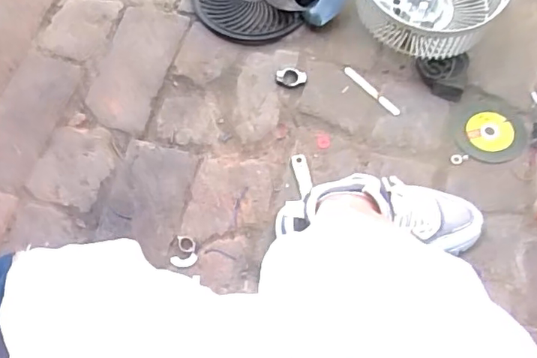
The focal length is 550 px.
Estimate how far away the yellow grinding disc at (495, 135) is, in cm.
81.5
